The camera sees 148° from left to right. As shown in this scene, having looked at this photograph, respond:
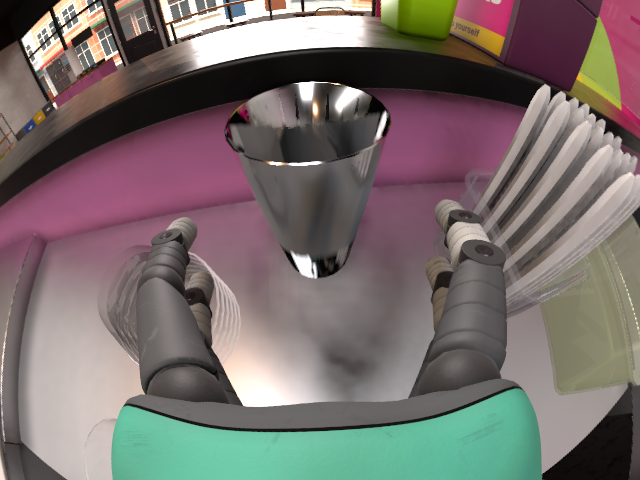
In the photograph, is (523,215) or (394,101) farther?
(394,101)

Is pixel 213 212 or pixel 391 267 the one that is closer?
pixel 391 267

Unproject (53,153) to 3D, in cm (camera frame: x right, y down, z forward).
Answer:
(-29.5, -9.6, 14.7)

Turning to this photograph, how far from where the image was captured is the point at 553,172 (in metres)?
0.101

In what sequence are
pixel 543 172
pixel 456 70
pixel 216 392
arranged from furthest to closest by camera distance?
pixel 456 70 → pixel 543 172 → pixel 216 392

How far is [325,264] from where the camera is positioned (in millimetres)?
222

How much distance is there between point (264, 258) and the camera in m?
0.271

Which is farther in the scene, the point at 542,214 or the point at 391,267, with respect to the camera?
the point at 391,267

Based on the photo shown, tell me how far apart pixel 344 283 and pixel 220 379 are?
0.186m

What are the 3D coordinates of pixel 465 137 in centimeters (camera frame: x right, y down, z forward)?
(18.3, -12.9, 25.6)

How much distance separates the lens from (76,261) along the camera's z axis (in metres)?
0.276

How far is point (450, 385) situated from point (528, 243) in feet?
0.525

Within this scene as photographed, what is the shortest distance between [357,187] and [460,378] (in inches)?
4.54

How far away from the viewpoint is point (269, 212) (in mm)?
160

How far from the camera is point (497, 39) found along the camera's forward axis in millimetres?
149

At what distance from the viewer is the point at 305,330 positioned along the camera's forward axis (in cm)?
22.8

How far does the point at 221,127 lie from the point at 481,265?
246mm

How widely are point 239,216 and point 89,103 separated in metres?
0.250

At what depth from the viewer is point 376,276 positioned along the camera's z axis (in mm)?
255

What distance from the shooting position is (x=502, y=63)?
0.525ft

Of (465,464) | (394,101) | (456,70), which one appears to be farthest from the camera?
(394,101)

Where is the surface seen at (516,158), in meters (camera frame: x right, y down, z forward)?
(0.145, -0.060, 0.136)

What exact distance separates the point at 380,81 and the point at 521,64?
172mm
